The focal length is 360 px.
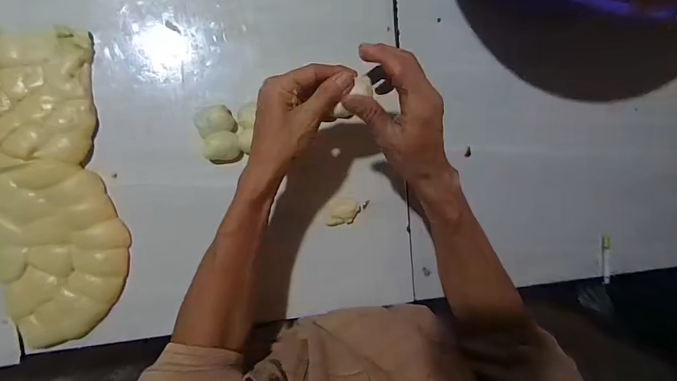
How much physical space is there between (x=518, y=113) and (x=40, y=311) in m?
0.71

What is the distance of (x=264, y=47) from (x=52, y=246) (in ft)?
1.14

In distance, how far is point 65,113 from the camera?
411 mm

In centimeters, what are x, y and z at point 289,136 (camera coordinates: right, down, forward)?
(-4.5, -4.9, 32.7)

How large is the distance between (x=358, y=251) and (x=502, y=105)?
0.35m

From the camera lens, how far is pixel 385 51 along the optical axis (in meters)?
0.31

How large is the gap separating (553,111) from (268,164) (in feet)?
1.55

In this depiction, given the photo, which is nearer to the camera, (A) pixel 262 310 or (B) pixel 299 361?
(B) pixel 299 361

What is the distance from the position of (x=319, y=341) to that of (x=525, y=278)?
0.41m

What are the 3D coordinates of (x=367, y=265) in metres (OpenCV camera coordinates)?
(0.038, 0.102, 0.486)

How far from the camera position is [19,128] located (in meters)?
0.40

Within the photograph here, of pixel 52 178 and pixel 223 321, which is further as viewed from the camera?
pixel 52 178

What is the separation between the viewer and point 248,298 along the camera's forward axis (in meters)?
0.36

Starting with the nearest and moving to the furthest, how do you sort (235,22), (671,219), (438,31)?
(235,22), (438,31), (671,219)

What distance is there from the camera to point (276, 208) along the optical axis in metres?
0.47

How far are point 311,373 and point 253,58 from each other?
14.41 inches

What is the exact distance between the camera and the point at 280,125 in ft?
1.07

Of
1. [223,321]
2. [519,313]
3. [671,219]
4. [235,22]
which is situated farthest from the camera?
[671,219]

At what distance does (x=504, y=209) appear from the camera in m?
0.64

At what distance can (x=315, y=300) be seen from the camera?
47.6cm

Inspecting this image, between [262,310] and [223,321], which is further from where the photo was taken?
[262,310]

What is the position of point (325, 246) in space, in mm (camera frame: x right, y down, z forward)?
(-18, 75, 482)

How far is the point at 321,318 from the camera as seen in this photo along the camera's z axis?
17.45 inches
